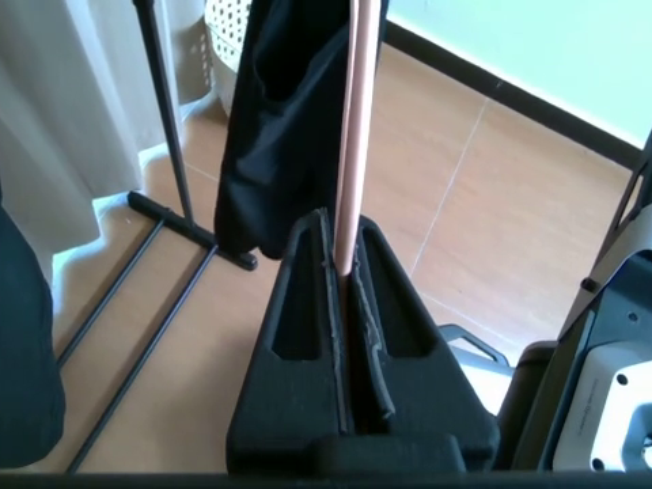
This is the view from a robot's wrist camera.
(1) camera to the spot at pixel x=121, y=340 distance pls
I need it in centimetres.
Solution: 107.5 centimetres
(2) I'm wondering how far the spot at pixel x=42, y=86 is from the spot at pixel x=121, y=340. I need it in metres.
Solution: 0.618 metres
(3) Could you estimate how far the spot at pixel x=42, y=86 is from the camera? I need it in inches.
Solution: 29.2 inches
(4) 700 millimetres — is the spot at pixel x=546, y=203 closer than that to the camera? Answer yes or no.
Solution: no
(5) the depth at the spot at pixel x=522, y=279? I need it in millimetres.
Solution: 1358 millimetres
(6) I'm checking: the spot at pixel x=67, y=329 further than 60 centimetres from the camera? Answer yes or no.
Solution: yes
